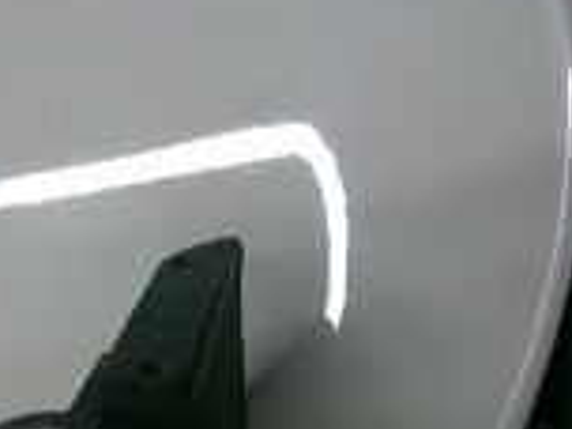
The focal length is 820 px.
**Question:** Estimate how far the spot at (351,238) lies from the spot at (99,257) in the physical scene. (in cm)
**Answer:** 3.8 centimetres

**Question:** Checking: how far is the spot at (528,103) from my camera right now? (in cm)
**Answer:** 8.9 centimetres

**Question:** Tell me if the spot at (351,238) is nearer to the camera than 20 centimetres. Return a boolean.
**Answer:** true

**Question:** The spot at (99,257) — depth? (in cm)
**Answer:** 11.5 centimetres

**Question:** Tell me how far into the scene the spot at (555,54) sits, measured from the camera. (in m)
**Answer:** 0.088 metres

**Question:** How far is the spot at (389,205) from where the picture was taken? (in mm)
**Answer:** 97 millimetres

